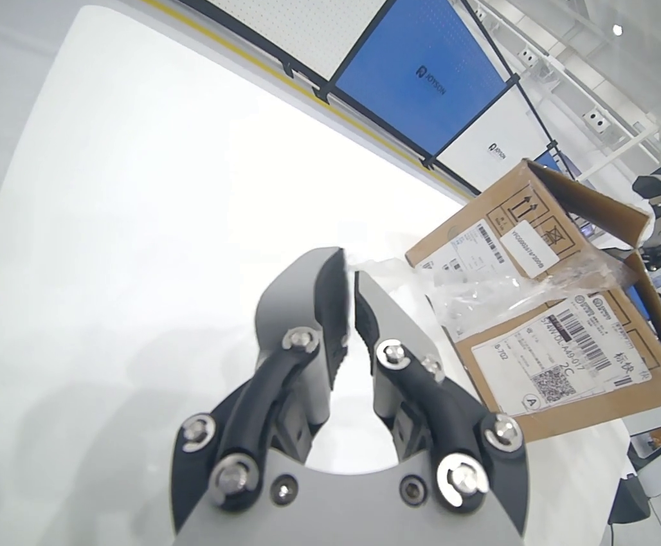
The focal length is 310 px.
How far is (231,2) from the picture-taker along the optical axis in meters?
1.808

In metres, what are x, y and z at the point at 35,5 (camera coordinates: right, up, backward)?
(-1.129, 1.013, -1.095)

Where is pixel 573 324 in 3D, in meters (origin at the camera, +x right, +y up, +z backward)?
(0.215, -0.046, -0.254)

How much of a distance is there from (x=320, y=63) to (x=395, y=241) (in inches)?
93.11

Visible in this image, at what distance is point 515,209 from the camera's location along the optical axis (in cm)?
29.1

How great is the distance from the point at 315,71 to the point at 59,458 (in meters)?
2.665

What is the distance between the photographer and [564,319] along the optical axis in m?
0.259

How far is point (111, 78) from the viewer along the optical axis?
23.5 centimetres

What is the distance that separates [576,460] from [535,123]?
12.080 feet

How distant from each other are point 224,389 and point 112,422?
0.165 feet

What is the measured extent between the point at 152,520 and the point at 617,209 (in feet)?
1.315

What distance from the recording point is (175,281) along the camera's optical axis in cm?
18.2

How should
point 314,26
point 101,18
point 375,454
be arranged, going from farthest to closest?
point 314,26 → point 101,18 → point 375,454

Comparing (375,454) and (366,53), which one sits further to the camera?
(366,53)

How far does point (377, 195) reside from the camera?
43.2cm

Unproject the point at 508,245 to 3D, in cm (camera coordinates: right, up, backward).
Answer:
(17.8, 2.7, -29.6)

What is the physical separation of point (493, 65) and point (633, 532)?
3.636 m

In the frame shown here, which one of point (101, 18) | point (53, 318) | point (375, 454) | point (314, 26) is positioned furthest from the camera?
point (314, 26)

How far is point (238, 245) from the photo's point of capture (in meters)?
0.227

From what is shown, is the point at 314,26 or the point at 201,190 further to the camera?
the point at 314,26

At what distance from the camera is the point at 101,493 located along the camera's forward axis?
11.6cm

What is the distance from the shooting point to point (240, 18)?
1.888 meters

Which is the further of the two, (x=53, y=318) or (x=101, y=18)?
(x=101, y=18)
